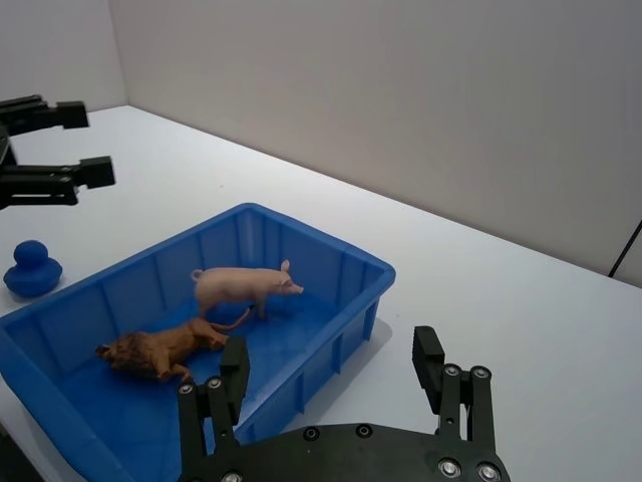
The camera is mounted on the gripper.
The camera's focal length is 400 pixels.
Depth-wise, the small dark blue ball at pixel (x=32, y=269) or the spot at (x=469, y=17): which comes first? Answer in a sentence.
Of the small dark blue ball at pixel (x=32, y=269) and the spot at (x=469, y=17), the one in front from the camera's view is the small dark blue ball at pixel (x=32, y=269).
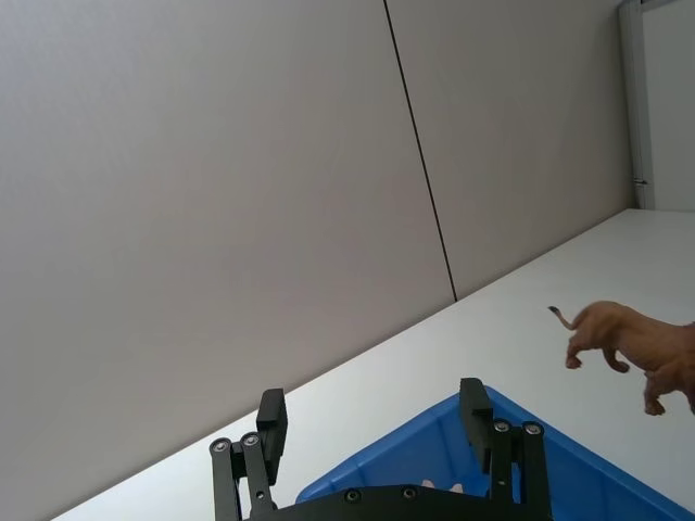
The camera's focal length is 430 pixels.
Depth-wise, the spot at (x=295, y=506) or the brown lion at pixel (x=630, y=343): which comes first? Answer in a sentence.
Of the spot at (x=295, y=506) and the brown lion at pixel (x=630, y=343), the one in front from the camera's view is the spot at (x=295, y=506).
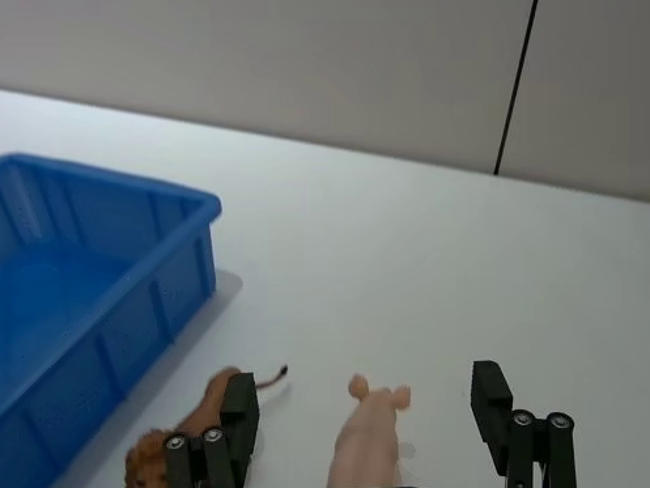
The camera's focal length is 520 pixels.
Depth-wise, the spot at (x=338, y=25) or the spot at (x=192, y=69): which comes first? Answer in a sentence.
Of the spot at (x=338, y=25) and the spot at (x=192, y=69), the one in front from the camera's view is the spot at (x=338, y=25).
